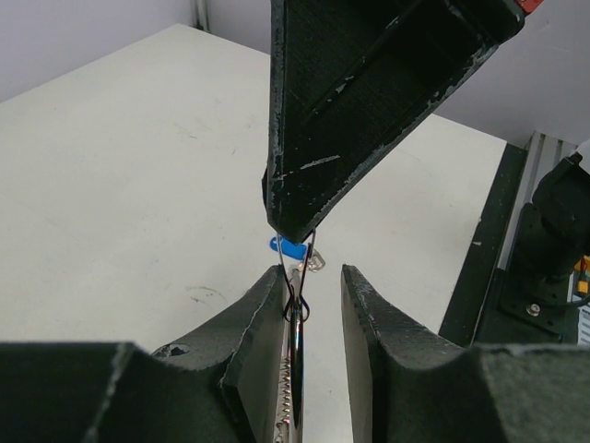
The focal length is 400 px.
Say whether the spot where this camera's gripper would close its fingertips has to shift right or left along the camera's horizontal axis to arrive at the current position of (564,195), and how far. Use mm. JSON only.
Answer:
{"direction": "right", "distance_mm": 257}

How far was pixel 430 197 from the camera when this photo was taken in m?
0.540

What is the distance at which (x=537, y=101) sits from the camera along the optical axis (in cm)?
63.4

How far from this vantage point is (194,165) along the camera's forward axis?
55.6 cm

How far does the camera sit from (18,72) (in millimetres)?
628

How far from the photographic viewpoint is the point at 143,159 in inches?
22.06

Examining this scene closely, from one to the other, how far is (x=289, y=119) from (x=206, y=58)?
71.4cm

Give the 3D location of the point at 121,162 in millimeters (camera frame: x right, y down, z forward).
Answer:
(-233, -79, 552)

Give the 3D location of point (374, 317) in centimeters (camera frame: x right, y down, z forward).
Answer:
(1.9, 2.2, 9.2)

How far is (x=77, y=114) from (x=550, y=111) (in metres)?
0.748

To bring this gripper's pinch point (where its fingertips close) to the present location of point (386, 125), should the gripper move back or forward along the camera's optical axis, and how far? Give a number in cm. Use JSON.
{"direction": "back", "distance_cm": 3.1}

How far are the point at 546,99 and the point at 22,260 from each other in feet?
2.502

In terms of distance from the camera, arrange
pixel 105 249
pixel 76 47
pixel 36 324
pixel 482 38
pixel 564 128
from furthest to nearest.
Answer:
pixel 76 47 > pixel 564 128 > pixel 105 249 > pixel 36 324 > pixel 482 38

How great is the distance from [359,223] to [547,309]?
0.763 ft

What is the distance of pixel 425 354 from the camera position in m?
0.068

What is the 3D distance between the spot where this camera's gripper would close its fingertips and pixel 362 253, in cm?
32.9

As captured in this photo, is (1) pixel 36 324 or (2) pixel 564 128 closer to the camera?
(1) pixel 36 324

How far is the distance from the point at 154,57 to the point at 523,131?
0.676m

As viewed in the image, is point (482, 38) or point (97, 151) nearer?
point (482, 38)

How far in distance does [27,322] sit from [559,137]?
0.787 metres

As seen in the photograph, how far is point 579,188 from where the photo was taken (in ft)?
1.203

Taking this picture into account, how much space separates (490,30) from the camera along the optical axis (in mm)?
103

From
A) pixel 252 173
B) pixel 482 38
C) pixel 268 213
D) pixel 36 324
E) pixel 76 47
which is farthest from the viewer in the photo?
pixel 76 47

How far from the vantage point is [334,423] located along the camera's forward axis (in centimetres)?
34.2

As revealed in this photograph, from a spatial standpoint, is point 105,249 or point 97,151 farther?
point 97,151

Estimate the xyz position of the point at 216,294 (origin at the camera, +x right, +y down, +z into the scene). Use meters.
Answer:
(-0.082, 0.077, 0.422)

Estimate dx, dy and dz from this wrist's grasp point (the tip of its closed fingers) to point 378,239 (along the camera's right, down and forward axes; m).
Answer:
(0.095, 0.002, 0.336)
